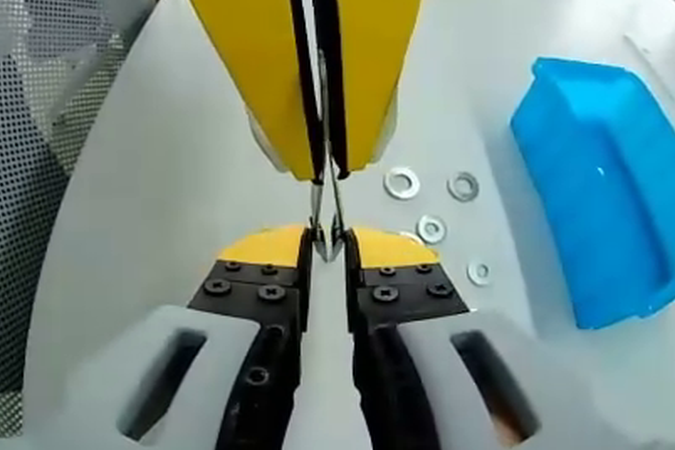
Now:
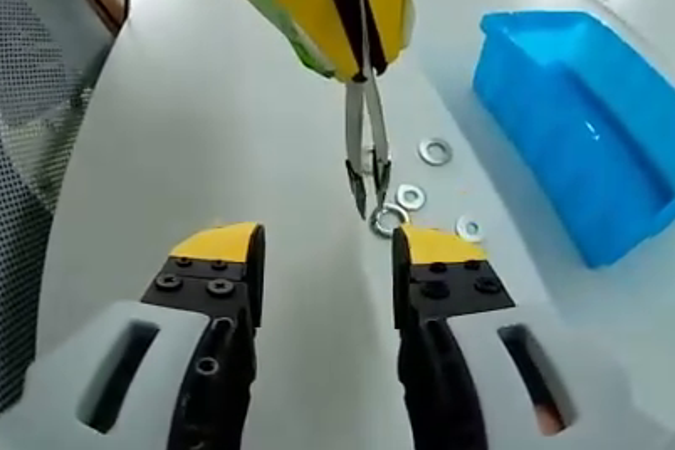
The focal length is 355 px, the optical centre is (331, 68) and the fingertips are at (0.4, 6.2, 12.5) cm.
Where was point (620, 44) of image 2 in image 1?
[657, 110]
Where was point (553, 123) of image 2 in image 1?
[578, 179]
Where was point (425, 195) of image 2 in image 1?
[445, 230]
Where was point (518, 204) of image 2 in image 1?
[529, 254]
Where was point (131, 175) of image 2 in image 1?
[153, 159]
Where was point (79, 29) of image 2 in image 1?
out of view
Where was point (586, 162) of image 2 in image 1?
[601, 225]
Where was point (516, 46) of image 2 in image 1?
[561, 93]
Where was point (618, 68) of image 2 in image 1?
[650, 134]
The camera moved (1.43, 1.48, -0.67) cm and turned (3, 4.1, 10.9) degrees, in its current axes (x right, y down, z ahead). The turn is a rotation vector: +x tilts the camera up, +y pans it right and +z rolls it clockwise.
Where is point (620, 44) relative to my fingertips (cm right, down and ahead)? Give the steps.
Same point in image 1: (657, 110)
Lens distortion: large, but it mostly cancels out here
Corrected for the turn = (657, 110) rotated by (-3, -4.1, -10.9) degrees = (618, 69)
Shift in y = 69 − 44 = 25 px
Pixels from centre = 69 − 68 = 1 px
Depth = (focal length × move down − pixels from centre × move ahead) / shift = (355 × 1.48 − 1 × (-0.67)) / 25 = (525.4 − (-0.67)) / 25 = 526.07 / 25 = 21.0 cm
Right of the camera ≈ 22.7 cm
Down from the camera ≈ -1.9 cm
From the fingertips = (right, down, depth) − fingertips = (22.7, -1.9, 21.0) − (0.4, 6.2, 12.5) = (22.3, -8.1, 8.5) cm
Between the fingers? no
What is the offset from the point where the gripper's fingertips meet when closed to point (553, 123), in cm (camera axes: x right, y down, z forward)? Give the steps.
Same point in image 1: (578, 179)
Lens distortion: too large to triangulate
Estimated depth ≈ 15.7 cm
Right of the camera ≈ 11.5 cm
Down from the camera ≈ 2.9 cm
From the fingertips = (right, down, depth) − fingertips = (11.5, 2.9, 15.7) − (0.4, 6.2, 12.5) = (11.1, -3.3, 3.2) cm
Between the fingers? no
